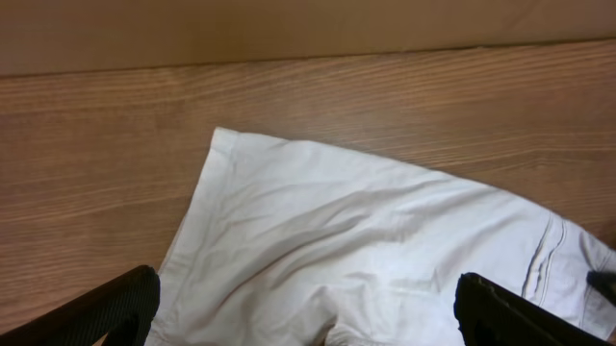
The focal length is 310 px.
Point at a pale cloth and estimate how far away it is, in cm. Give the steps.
Pixel: (334, 234)
Opposite edges: (176, 237), (592, 237)
Size in pixels = 592 - 176 = 416 px
Real size ~ 52.3 cm
Distance from the camera = focal length * real size / size in pixels = 310 * 52.3 / 416 = 39.0 cm
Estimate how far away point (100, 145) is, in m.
0.37
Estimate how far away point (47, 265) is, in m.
0.34
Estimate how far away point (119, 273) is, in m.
0.34
